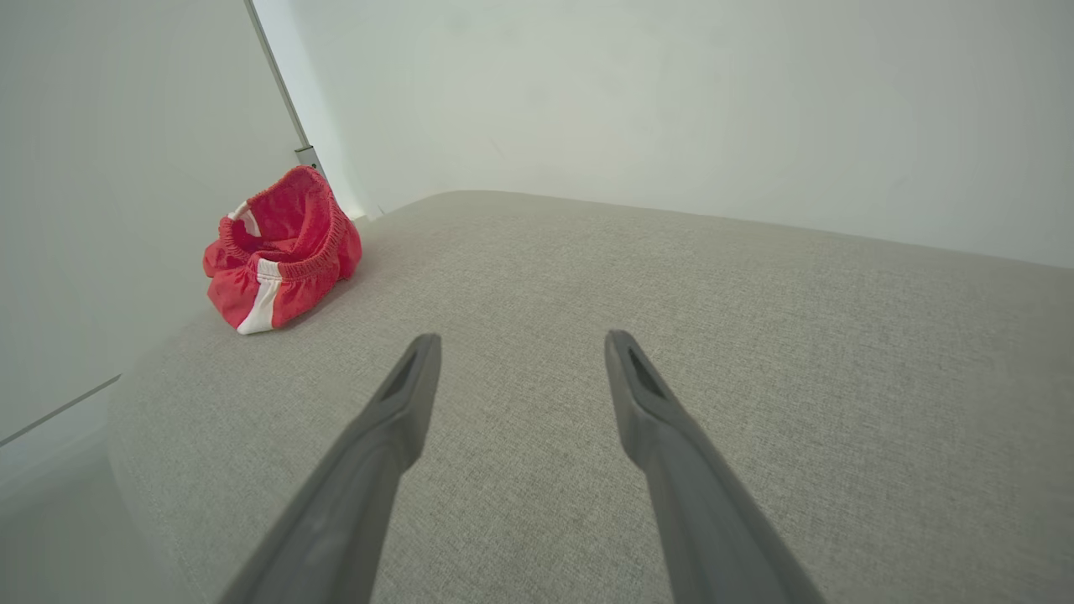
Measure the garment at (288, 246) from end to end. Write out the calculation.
Real size ≈ 13.6 cm
Edges: (212, 300), (341, 210)
Size in pixels = √((341 − 212)² + (300 − 210)²) = 157 px
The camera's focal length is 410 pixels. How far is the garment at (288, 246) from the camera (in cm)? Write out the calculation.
Distance from the camera = focal length × real size / size in pixels = 410 × 13.6 / 157 = 35.5 cm
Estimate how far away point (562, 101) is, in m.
0.614
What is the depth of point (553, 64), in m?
0.591
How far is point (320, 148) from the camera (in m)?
1.007
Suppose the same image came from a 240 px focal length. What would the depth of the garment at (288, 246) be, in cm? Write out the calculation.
Distance from the camera = focal length × real size / size in pixels = 240 × 13.6 / 157 = 20.8 cm
